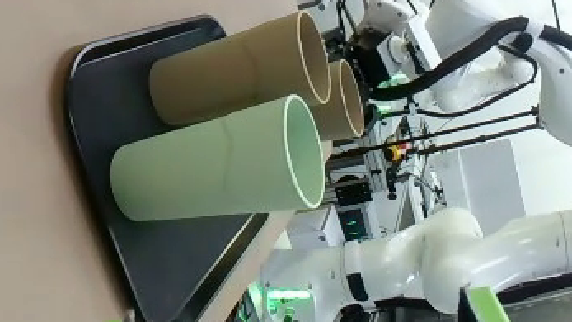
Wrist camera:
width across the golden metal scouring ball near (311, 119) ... Golden metal scouring ball not found
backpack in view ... False
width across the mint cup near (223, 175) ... 7 centimeters
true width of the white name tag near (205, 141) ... Not in frame
